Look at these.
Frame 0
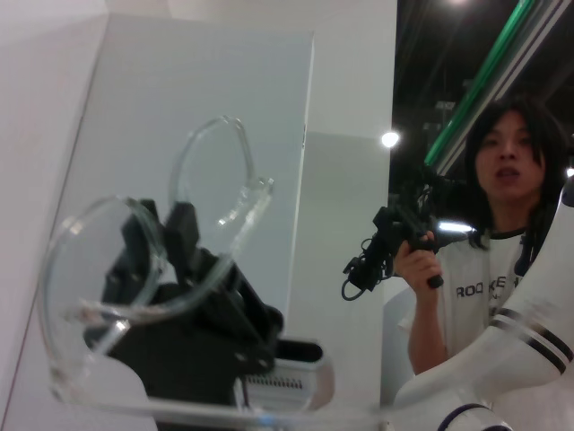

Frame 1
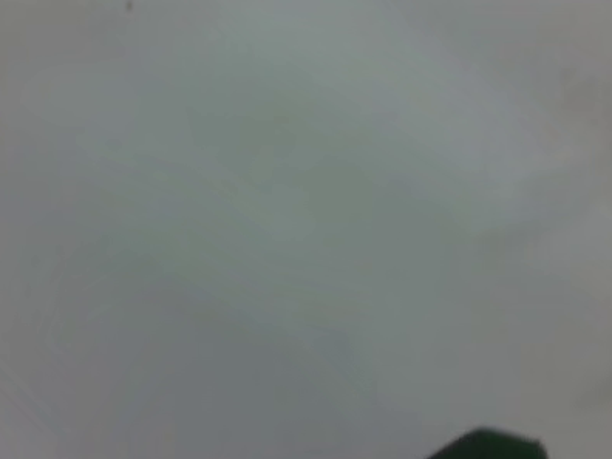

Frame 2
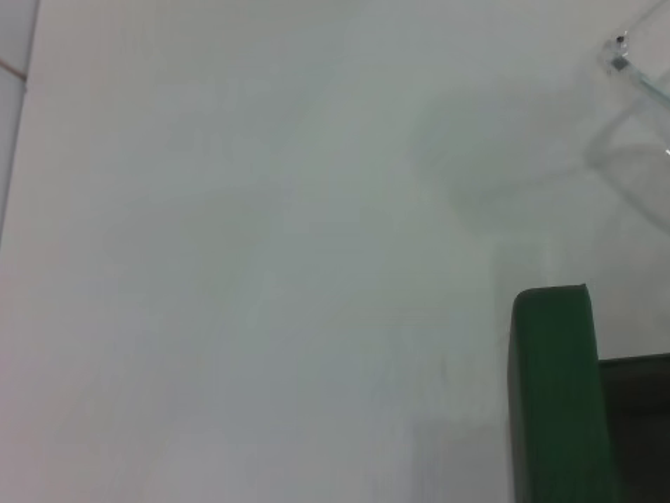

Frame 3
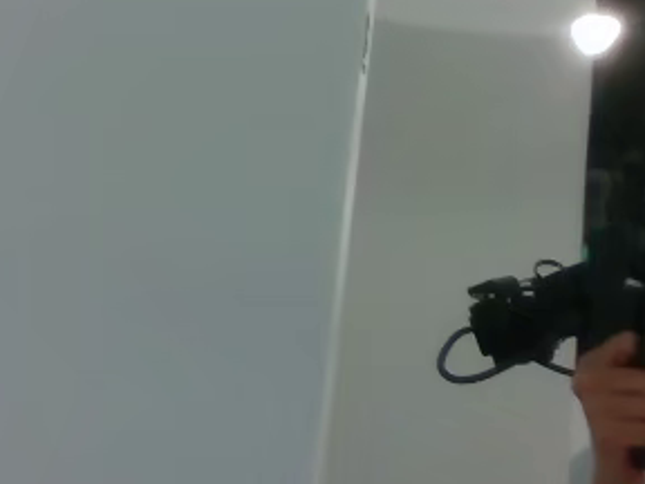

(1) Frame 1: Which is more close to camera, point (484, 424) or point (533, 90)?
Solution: Point (484, 424).
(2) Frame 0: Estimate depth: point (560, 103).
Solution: 3.73 m.
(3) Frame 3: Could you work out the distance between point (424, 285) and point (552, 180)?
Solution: 0.26 m.
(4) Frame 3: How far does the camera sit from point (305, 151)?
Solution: 0.92 m.
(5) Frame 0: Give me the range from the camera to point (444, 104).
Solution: 4.87 m.
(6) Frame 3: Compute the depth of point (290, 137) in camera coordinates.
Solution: 0.92 m.
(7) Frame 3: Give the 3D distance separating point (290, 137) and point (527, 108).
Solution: 1.29 m.
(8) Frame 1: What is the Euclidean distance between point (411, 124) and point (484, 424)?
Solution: 0.13 m.
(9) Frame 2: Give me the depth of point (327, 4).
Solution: 0.38 m.
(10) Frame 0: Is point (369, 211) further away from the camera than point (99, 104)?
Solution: Yes.
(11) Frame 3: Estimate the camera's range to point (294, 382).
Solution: 0.86 m.
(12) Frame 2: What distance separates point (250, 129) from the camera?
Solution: 0.37 m.
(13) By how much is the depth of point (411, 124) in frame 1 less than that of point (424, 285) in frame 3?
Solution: 1.67 m.
